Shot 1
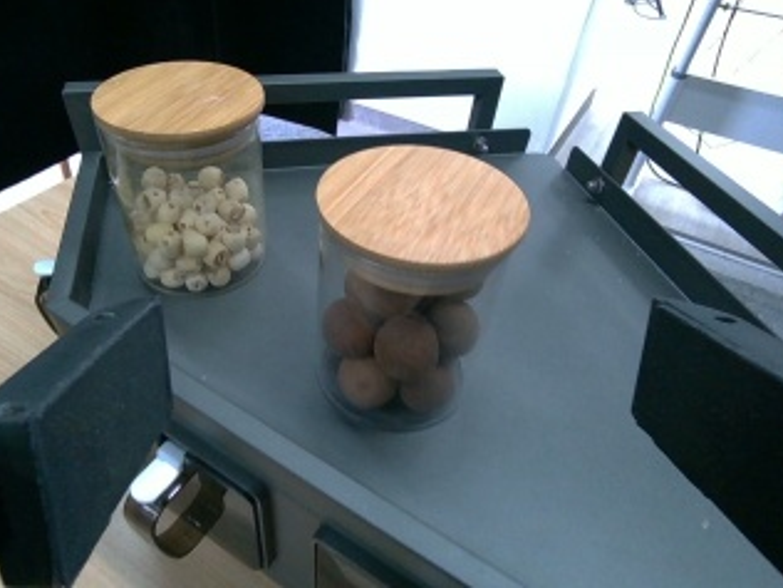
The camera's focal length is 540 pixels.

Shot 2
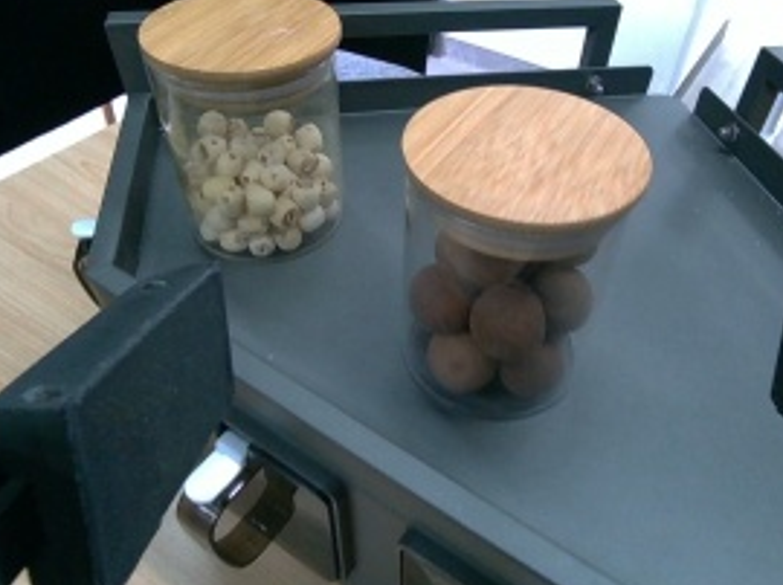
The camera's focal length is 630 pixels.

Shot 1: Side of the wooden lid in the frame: left.
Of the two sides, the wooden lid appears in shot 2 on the left.
